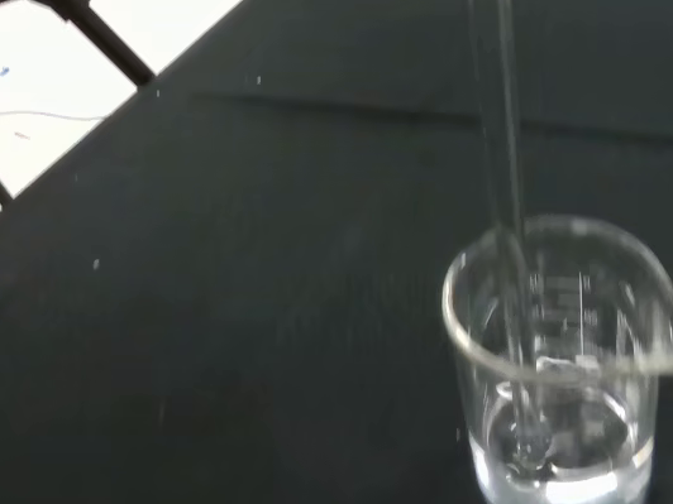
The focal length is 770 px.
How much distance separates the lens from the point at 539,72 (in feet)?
1.65

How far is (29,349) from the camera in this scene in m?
0.41

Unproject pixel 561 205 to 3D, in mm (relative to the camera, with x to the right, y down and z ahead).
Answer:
(119, -25, 407)

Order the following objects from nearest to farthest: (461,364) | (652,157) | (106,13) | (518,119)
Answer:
1. (461,364)
2. (652,157)
3. (518,119)
4. (106,13)

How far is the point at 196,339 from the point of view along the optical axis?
0.39 m

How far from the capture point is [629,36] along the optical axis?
51.2 centimetres

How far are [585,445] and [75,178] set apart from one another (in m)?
0.39

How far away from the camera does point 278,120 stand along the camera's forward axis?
1.733 ft

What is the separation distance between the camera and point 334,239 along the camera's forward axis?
0.43 m

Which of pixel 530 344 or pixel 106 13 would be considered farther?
pixel 106 13

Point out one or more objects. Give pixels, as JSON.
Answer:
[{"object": "thin clear glass rod", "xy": [505, 177]}, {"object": "beaker", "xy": [567, 392]}]

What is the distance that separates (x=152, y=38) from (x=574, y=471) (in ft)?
7.69

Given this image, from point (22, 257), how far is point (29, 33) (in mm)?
2401

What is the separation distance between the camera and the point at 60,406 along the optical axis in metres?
0.38

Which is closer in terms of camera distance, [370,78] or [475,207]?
[475,207]

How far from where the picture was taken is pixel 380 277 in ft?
1.30

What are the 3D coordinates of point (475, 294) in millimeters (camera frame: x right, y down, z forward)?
(47, 15, 259)

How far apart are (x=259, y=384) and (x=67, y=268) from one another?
163 millimetres
